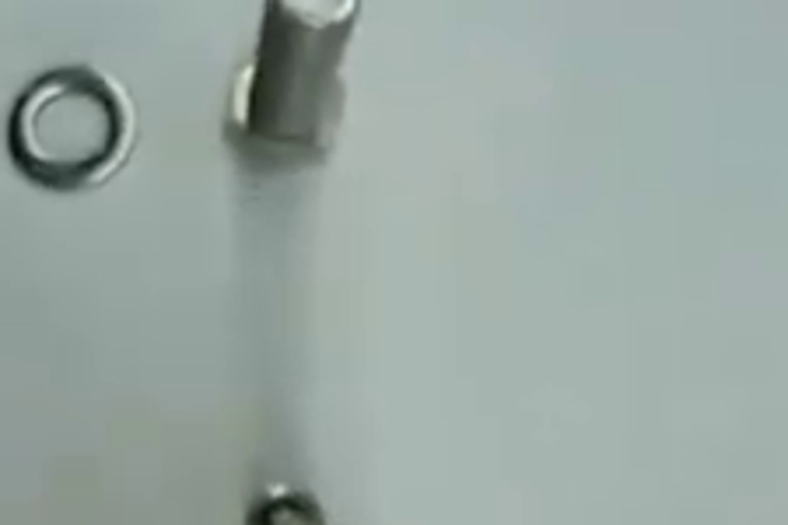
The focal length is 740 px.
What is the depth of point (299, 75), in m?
0.161
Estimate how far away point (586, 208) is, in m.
0.211
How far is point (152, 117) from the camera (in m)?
0.200
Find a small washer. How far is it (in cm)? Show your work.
Position in the image: (75, 82)
Opposite edges: (27, 174), (116, 85)
Span in pixels = √((116 - 27)² + (174 - 85)²) = 126 px
True span ≈ 3.5 cm
Distance from the camera = focal length · true span / span in pixels = 740 · 3.5 / 126 = 20.6 cm
